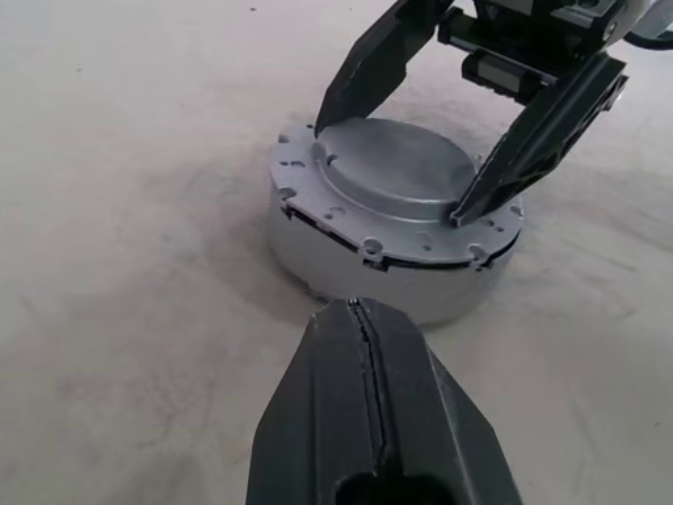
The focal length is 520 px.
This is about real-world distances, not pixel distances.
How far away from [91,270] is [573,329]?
0.623ft

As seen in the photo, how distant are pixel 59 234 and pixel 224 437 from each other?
106 millimetres

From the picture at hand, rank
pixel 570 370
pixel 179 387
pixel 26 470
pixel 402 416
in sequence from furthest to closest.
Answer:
pixel 570 370 > pixel 179 387 > pixel 26 470 > pixel 402 416

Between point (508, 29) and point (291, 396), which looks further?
point (508, 29)

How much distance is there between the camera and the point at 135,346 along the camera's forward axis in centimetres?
16.1

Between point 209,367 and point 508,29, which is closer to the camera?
point 209,367

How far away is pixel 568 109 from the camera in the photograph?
0.567 ft

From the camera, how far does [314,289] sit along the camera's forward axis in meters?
0.188

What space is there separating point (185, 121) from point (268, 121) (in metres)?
0.045

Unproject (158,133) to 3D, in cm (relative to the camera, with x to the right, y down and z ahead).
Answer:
(-9.0, -6.0, 25.5)

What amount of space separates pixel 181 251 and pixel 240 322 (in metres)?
0.042

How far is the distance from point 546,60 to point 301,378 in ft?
0.556

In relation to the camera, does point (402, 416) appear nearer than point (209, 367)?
Yes

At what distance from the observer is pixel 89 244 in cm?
19.0

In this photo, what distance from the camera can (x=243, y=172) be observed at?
244 millimetres

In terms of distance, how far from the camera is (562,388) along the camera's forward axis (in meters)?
0.186

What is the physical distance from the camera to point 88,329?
16.2 centimetres

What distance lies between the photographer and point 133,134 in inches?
9.86

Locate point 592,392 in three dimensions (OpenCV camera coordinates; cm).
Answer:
(9.2, 5.1, 18.8)

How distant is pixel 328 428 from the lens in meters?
0.061

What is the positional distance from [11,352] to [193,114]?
0.166 m

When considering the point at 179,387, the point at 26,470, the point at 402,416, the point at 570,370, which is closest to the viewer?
the point at 402,416

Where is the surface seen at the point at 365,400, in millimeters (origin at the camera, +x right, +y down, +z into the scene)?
(4, 19, 64)
